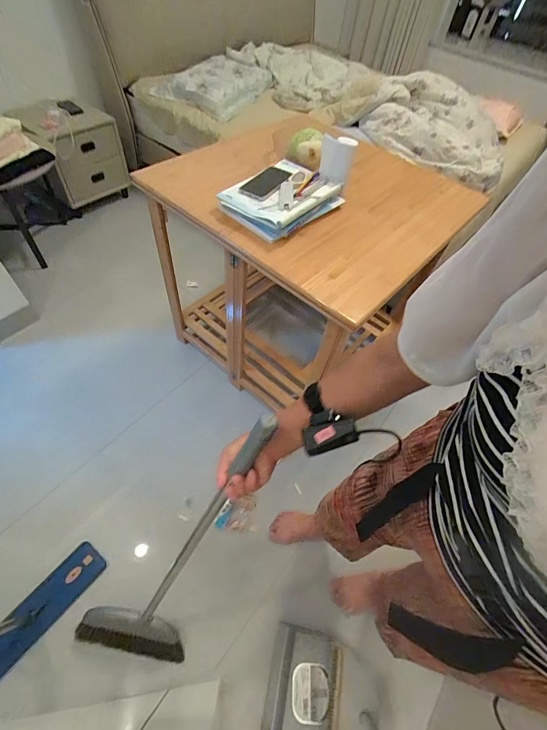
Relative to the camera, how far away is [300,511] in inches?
49.02

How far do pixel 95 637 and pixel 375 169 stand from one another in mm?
1685

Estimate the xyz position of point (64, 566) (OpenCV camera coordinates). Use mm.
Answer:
(-649, 627, 1046)

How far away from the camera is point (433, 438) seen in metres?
0.46

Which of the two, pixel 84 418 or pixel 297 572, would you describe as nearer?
pixel 297 572

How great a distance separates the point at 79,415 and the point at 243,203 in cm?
131.3

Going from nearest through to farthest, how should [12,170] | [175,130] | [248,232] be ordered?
[248,232], [12,170], [175,130]

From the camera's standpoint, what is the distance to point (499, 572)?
27.0cm

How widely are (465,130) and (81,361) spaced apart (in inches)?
80.61

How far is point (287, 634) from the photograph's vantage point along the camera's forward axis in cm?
94.2

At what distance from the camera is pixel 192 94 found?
2.15 metres

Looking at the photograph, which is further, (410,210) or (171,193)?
(171,193)

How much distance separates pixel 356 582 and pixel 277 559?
26.5cm

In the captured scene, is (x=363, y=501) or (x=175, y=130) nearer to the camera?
(x=363, y=501)

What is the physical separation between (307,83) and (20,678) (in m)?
3.12

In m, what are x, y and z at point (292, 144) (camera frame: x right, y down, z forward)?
(0.062, -0.719, 1.097)

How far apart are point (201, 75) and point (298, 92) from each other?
0.62 meters

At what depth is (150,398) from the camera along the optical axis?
163.3cm

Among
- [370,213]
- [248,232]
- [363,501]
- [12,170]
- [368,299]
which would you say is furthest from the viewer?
[12,170]

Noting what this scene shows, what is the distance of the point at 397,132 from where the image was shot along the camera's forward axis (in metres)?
1.52

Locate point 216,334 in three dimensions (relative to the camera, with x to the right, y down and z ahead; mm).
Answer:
(-280, -148, 1650)

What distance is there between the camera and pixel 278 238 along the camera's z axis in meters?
0.87

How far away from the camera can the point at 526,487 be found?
0.21m
